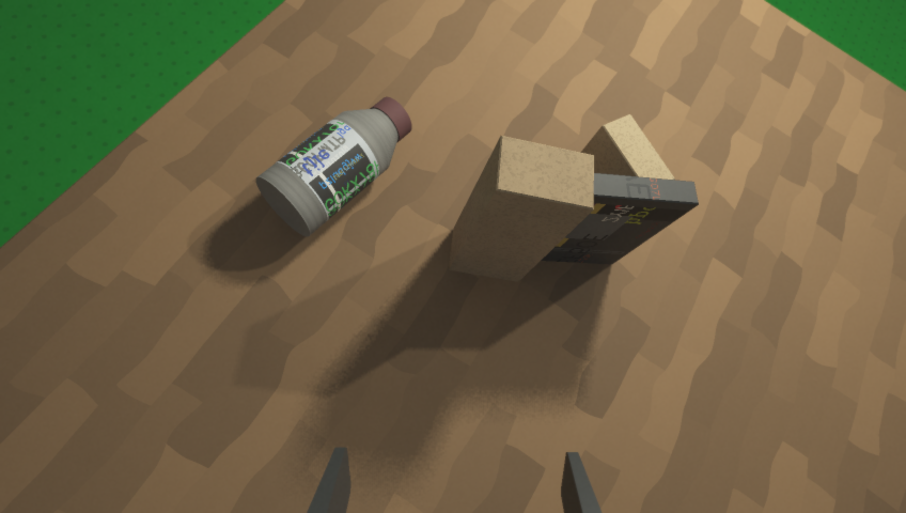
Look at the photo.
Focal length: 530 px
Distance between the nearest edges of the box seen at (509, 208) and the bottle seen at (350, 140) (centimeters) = 6.0 cm
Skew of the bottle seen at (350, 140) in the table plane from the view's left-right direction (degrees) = 49 deg
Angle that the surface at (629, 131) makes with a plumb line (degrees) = 90 deg
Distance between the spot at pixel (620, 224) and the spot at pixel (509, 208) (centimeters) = 9.2 cm
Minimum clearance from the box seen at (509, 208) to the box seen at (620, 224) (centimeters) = 0.5 cm
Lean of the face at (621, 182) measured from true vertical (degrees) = 89 deg
